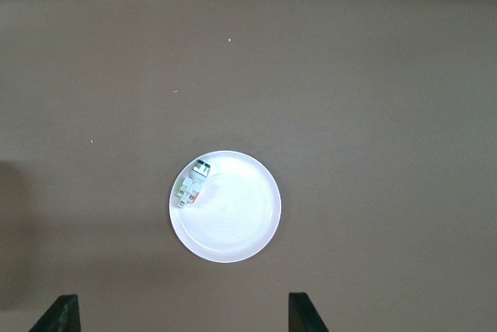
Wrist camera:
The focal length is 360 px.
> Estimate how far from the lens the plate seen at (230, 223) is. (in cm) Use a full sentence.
The z-distance from the camera to the plate seen at (230, 223) is 59.7 cm.
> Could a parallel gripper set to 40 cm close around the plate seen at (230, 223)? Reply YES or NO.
YES.
